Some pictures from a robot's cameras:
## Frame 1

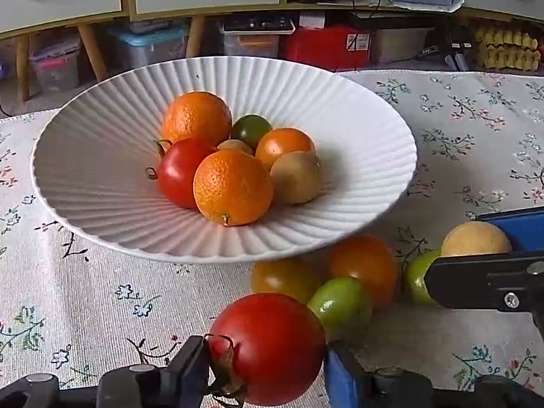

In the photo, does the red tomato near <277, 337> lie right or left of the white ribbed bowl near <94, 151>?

Right

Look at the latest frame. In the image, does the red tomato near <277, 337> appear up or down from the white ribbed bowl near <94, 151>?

Down

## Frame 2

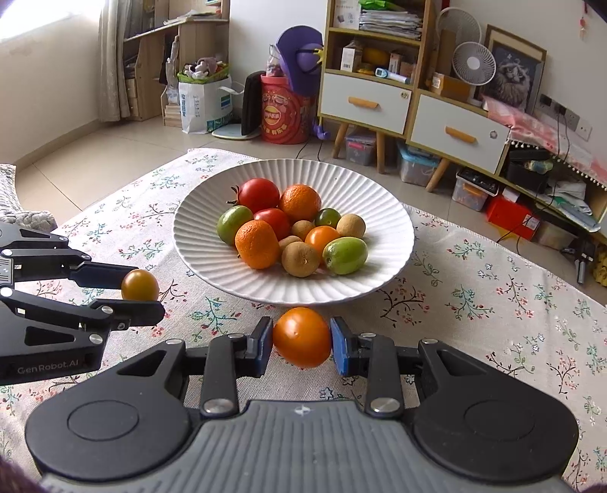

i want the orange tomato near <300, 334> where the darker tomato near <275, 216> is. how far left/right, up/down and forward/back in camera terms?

Left by 2.1 centimetres, up by 6.8 centimetres, forward by 11.0 centimetres

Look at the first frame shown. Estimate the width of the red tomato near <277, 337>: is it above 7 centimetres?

No

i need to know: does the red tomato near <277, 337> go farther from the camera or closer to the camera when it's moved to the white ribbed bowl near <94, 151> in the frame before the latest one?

Farther

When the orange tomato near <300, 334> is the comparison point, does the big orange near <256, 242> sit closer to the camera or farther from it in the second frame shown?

Farther

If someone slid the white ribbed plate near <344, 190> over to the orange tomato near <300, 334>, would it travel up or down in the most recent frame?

Down

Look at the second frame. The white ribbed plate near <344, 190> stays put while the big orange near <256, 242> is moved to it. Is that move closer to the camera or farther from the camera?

Farther

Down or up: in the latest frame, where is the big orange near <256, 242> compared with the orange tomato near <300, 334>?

Up

